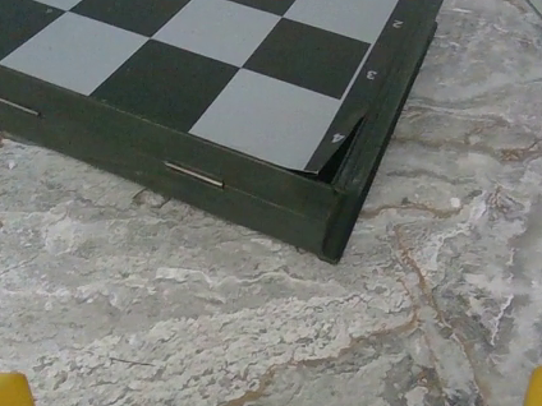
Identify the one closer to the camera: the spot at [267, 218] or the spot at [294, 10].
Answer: The spot at [267, 218].
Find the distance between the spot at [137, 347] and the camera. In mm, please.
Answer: About 161 millimetres.
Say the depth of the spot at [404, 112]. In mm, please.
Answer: About 240 millimetres.
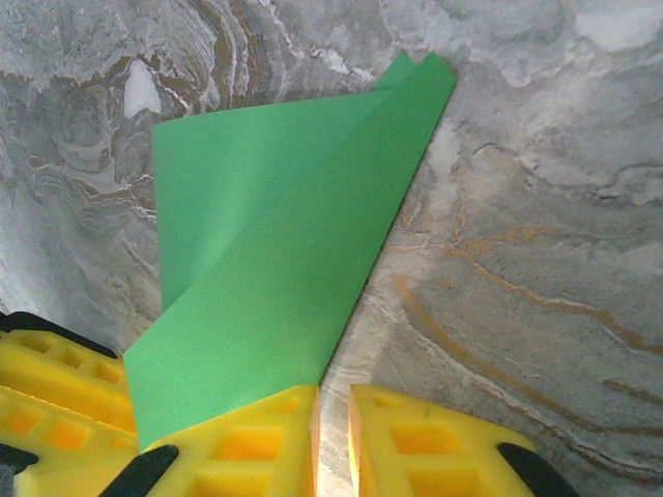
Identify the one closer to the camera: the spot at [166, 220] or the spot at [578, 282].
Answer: The spot at [578, 282].
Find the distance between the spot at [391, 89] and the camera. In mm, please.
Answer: About 79 millimetres.
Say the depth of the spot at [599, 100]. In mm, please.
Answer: About 60 millimetres.
